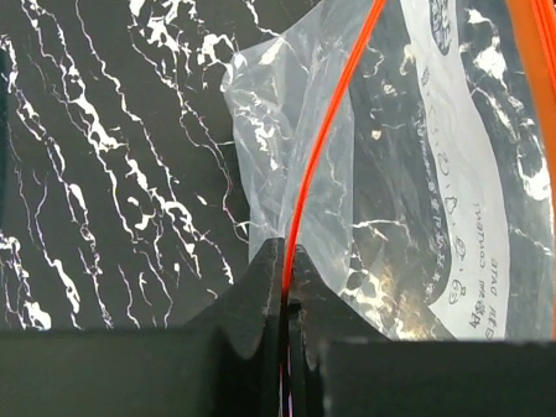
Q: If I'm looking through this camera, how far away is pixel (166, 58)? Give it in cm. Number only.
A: 38.1
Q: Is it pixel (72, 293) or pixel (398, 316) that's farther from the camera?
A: pixel (72, 293)
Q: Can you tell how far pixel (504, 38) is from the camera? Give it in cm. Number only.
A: 26.3
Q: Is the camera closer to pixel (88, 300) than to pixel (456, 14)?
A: No
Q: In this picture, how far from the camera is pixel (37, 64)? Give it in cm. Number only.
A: 44.7
